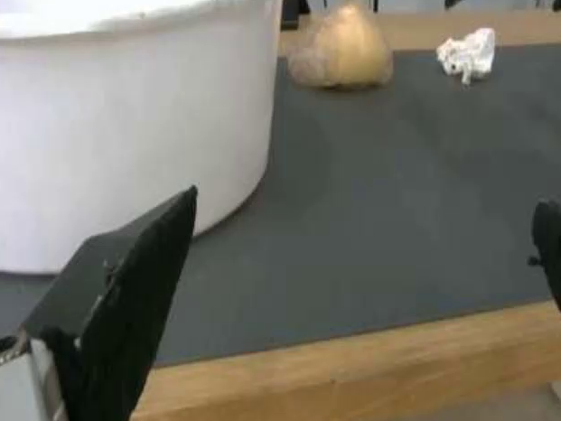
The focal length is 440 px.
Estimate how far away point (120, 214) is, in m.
0.20
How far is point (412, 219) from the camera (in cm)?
24.9
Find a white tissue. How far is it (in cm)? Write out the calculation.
Location: (466, 57)
Edge pixels: (443, 66), (494, 49)
Size in the image = sqrt((494 - 443)^2 + (66 - 49)^2) = 54 px
Physical size: about 5.3 cm
Depth = focal length * physical size / size in the image = 440 * 5.3 / 54 = 43.2 cm
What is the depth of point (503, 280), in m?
0.21
